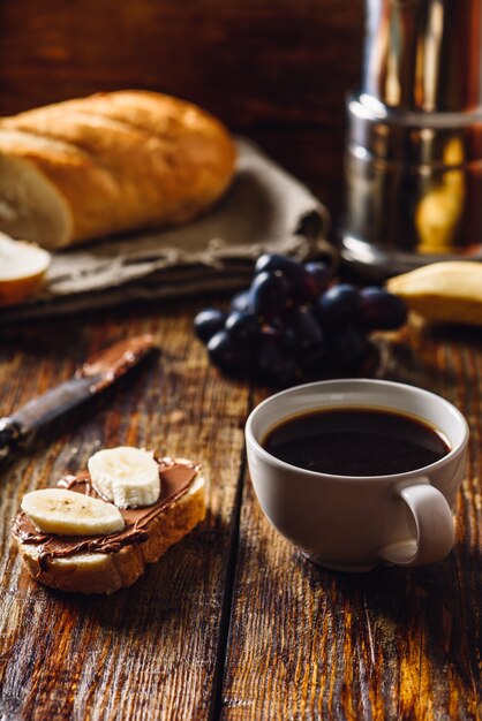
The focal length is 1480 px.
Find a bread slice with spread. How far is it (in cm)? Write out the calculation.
Position in the image: (105, 528)
Edge pixels: (24, 560), (202, 479)
Span in pixels = √((202 - 24)² + (560 - 479)²) = 196 px
Actual span ≈ 8.8 cm
Distance = focal length × actual span / span in pixels = 1480 × 8.8 / 196 = 66.4 cm
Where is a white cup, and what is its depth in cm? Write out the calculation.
Position in the image: (352, 499)
Edge pixels: (248, 450), (449, 508)
Span in pixels = √((449 - 248)² + (508 - 450)²) = 209 px
Actual span ≈ 8.9 cm
Distance = focal length × actual span / span in pixels = 1480 × 8.9 / 209 = 63.0 cm
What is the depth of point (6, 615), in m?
0.645
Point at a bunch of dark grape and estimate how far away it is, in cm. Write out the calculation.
Position in the image: (295, 323)
Edge pixels: (198, 336), (404, 309)
Span in pixels = √((404 - 198)² + (336 - 309)²) = 208 px
Actual span ≈ 12.1 cm
Distance = focal length × actual span / span in pixels = 1480 × 12.1 / 208 = 86.1 cm
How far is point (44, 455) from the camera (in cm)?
77.4
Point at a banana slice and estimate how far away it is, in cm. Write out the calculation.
Position in the image: (70, 513)
Edge pixels: (22, 503), (123, 523)
Span in pixels = √((123 - 22)² + (523 - 503)²) = 103 px
Actual span ≈ 4.6 cm
Distance = focal length × actual span / span in pixels = 1480 × 4.6 / 103 = 66.1 cm
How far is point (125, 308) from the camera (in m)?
0.987
